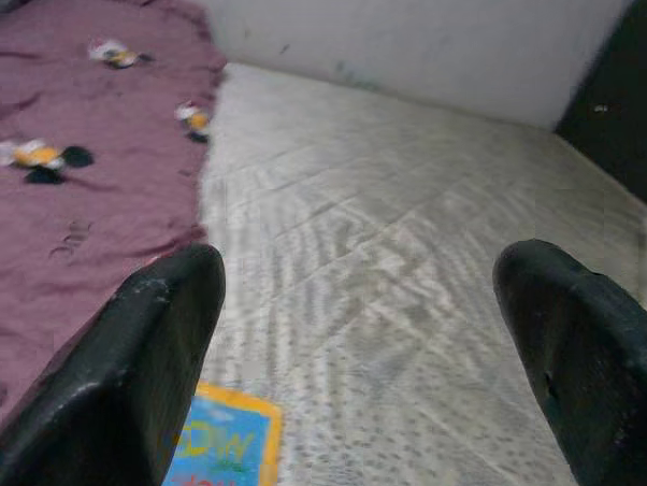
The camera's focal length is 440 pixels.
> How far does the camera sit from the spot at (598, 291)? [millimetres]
I'd estimate 70 mm.
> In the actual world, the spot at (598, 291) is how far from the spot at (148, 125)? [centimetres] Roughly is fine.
approx 84 cm
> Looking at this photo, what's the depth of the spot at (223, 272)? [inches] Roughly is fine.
Approximately 4 in.
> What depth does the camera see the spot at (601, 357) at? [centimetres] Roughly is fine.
Maybe 6 cm.
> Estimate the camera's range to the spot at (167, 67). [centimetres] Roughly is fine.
101 cm or so.
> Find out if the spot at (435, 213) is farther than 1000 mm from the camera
Nope.
